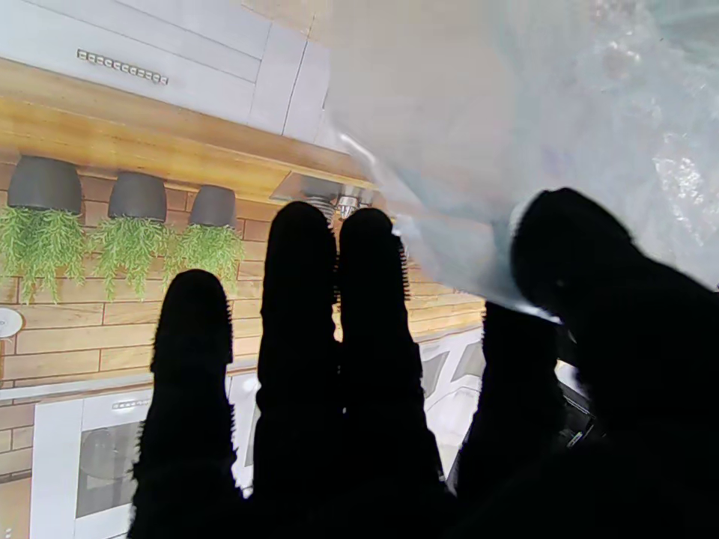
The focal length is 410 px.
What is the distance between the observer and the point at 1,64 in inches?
14.10

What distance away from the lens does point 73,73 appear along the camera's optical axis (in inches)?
15.35

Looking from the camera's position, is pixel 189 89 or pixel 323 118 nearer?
pixel 189 89

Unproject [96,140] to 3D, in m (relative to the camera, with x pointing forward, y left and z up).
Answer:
(0.424, 0.268, 0.132)

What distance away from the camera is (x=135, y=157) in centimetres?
45.1

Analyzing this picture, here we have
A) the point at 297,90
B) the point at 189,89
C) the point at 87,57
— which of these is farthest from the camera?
the point at 297,90

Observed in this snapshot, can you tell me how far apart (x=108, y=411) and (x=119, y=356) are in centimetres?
7.1

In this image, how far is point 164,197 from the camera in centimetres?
48.2

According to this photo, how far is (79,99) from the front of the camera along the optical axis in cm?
40.3

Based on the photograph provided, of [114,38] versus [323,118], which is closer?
[114,38]

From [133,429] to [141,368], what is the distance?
0.084 m

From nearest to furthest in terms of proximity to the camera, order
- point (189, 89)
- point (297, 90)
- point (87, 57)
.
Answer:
point (87, 57) → point (189, 89) → point (297, 90)

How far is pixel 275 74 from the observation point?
504 mm

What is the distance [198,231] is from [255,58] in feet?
0.714

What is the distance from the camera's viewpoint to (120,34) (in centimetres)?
39.4

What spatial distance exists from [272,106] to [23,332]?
37.3cm

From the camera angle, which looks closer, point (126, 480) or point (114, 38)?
point (114, 38)

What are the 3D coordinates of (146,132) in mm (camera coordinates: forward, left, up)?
(449, 231, 149)

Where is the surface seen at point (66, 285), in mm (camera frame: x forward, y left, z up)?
(444, 313, -17)

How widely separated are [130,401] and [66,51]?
1.284 ft

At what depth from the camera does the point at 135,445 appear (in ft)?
1.763

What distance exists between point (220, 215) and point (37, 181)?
0.186 m

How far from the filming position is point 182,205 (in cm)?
49.7
